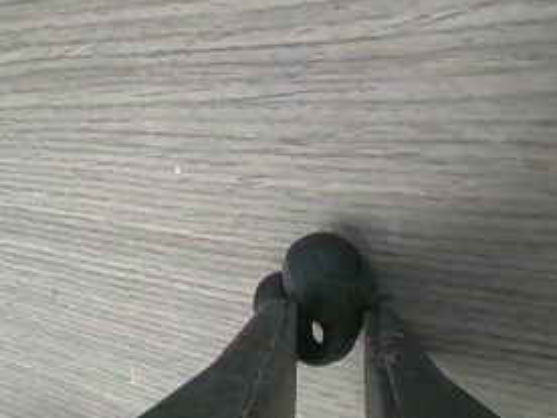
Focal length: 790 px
**What is the range offset of the spot at (107, 103) behind the spot at (299, 85)? Give it in centimeters.**
3.7 cm

**What distance is the spot at (352, 192) from the camera at? Give it in centimeters.**
14.6 cm

**Which is closest to the camera between the spot at (198, 101) and the spot at (436, 194)?**
The spot at (436, 194)

**Which is the far one, the spot at (251, 414) or the spot at (501, 382)?**
The spot at (501, 382)

**Judging from the image, how far is the spot at (251, 414) from the spot at (352, 192)? Give it in centimeters.**
6.2 cm

